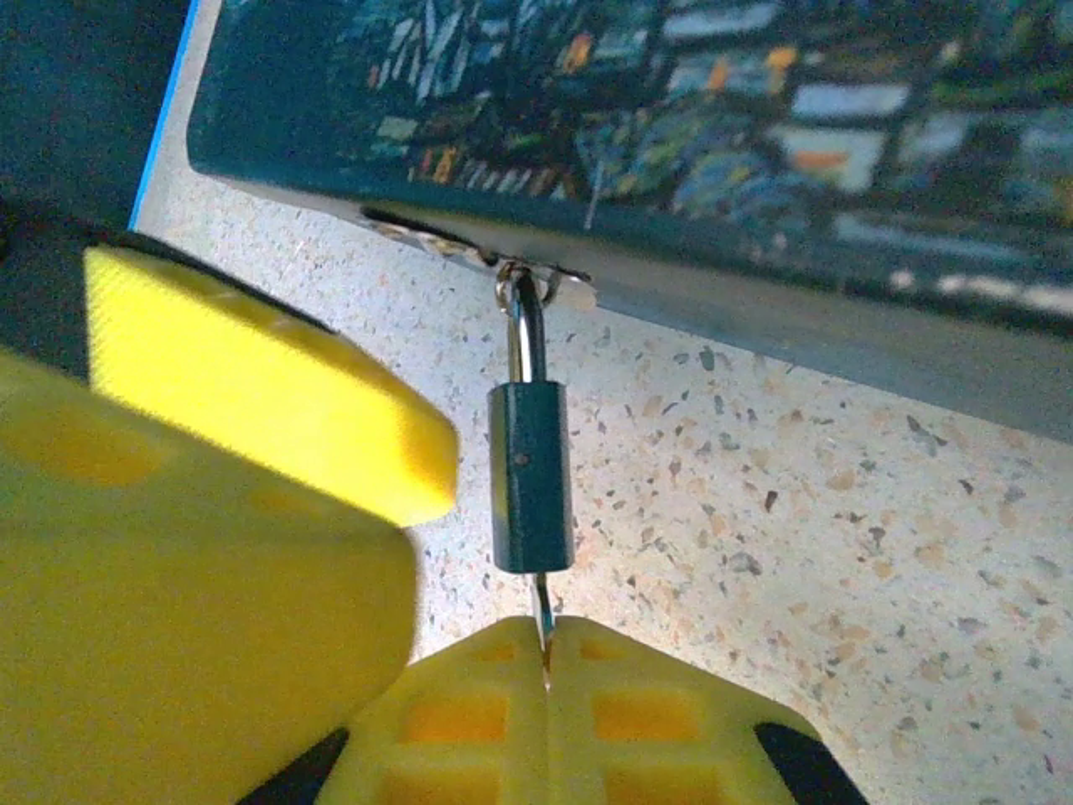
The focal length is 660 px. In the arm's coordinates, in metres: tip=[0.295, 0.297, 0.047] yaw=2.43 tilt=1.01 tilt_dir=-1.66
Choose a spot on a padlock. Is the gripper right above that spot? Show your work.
Padlock: pixel (533, 478)
Spot straight below the gripper: (687, 642)
Offset right in the picture ≈ 0.010 m, after correcting for the viewing angle (in raw pixels, the point is left of the landing spot)
Offset up in the picture ≈ 0.022 m
Picture right, in the arm's axes = (cos(yaw), sin(yaw)) = (cos(2.43), sin(2.43)) = (-0.757, 0.653)
Picture up, in the arm's axes = (-sin(yaw), cos(yaw)) = (-0.653, -0.757)
Move = offset right × picture right + offset up × picture up = 0.010 × (-0.757, 0.653) + 0.022 × (-0.653, -0.757) = (-0.022, -0.010) m
Goal = tip + move = (0.295, 0.297) + (-0.022, -0.010) = (0.273, 0.287) m
Length of the move = √((-0.022)² + (-0.010)²) = 0.024 m
Lined up (within 0.02 m)? 0.024 ≥ 0.02, so no
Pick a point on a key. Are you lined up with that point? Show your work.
Key: pixel (542, 621)
Spot straight below the gripper: (687, 642)
Offset right in the picture ≈ 0.004 m
Offset up in the picture ≈ 0.005 m
Picture right, in the arm's axes = (cos(yaw), sin(yaw)) = (cos(2.43), sin(2.43)) = (-0.757, 0.653)
Picture up, in the arm's axes = (-sin(yaw), cos(yaw)) = (-0.653, -0.757)
Move = offset right × picture right + offset up × picture up = 0.004 × (-0.757, 0.653) + 0.005 × (-0.653, -0.757) = (-0.006, -0.001) m
Goal = tip + move = (0.295, 0.297) + (-0.006, -0.001) = (0.289, 0.296) m
Length of the move = √((-0.006)² + (-0.001)²) = 0.006 m
Lined up (within 0.02 m)? 0.006 < 0.02, so yes
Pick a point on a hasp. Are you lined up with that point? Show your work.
Hasp: pixel (539, 282)
Spot straight below the gripper: (687, 642)
Offset right in the picture ≈ 0.013 m, after correcting for the viewing angle (in raw pixels, the point is left of the landing spot)
Offset up in the picture ≈ 0.047 m
Picture right, in the arm's axes = (cos(yaw), sin(yaw)) = (cos(2.43), sin(2.43)) = (-0.757, 0.653)
Picture up, in the arm's axes = (-sin(yaw), cos(yaw)) = (-0.653, -0.757)
Move = offset right × picture right + offset up × picture up = 0.013 × (-0.757, 0.653) + 0.047 × (-0.653, -0.757) = (-0.041, -0.027) m
Goal = tip + move = (0.295, 0.297) + (-0.041, -0.027) = (0.254, 0.270) m
Length of the move = √((-0.041)² + (-0.027)²) = 0.049 m
Lined up (within 0.02 m)? 0.049 ≥ 0.02, so no
